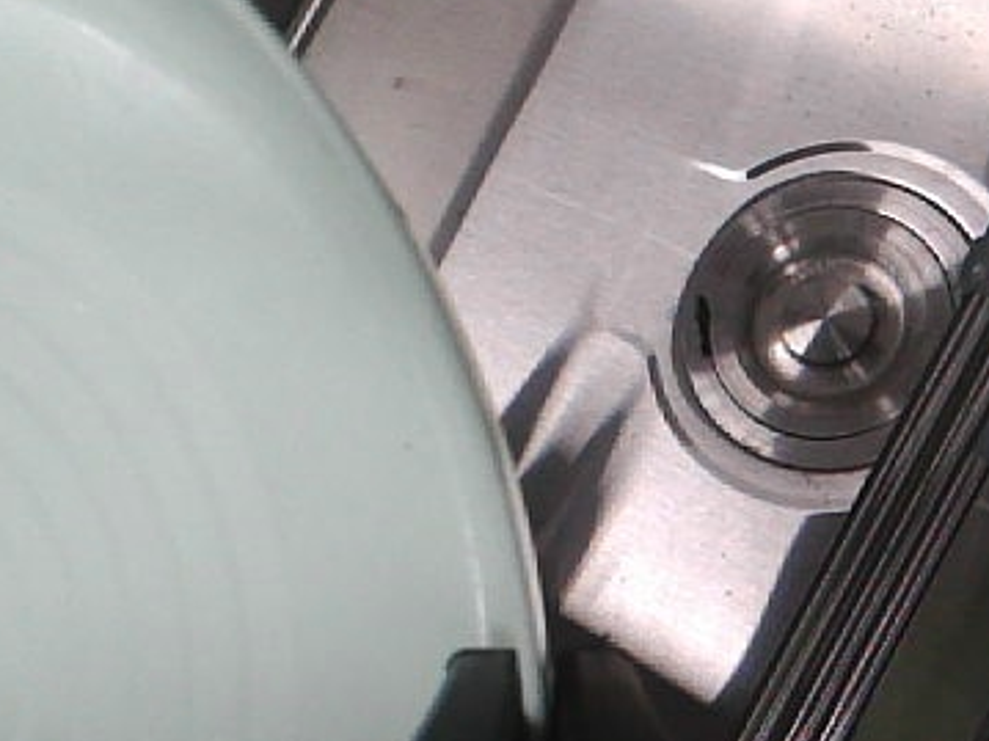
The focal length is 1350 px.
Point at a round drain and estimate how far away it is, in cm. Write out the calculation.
Pixel: (811, 315)
Endpoints: (755, 455), (878, 148)
Apparent span = √((878 - 755)² + (455 - 148)²) = 331 px
True span ≈ 11.4 cm
Distance from the camera = focal length × true span / apparent span = 1350 × 11.4 / 331 = 46.5 cm
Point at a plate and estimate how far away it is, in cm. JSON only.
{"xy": [89, 491], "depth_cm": 13.6}
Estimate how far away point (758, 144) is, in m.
0.485
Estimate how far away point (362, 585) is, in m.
0.126
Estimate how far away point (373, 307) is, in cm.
12.4
